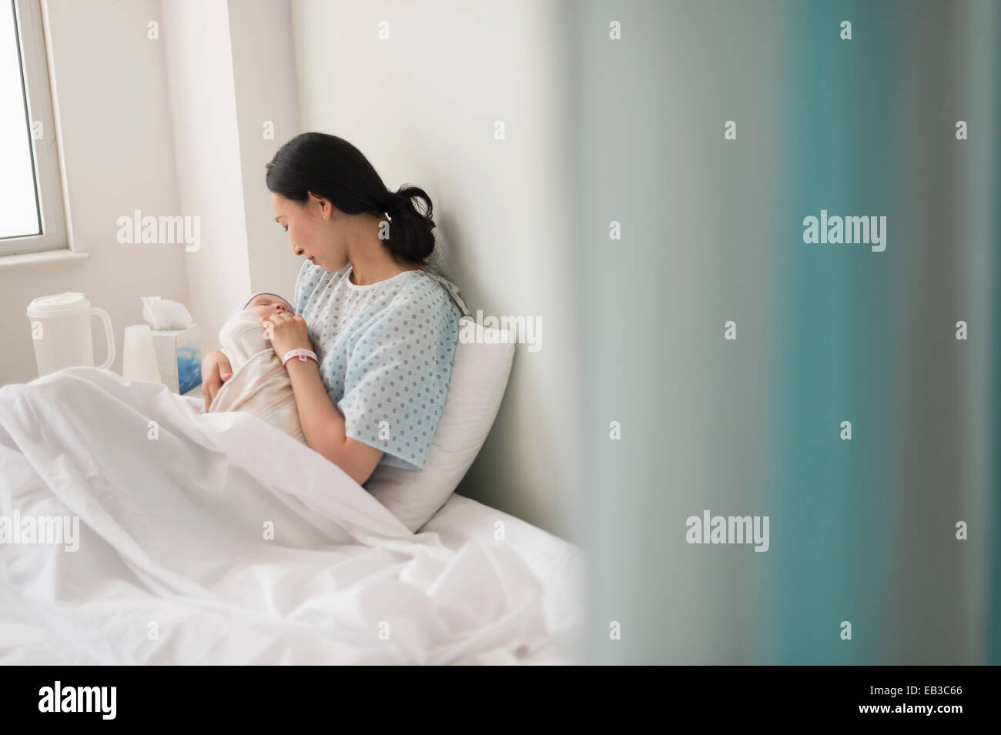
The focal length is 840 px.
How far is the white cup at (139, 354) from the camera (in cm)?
191.6
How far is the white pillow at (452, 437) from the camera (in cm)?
134.0
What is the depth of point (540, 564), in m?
1.202
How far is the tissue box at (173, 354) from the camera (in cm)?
194.4
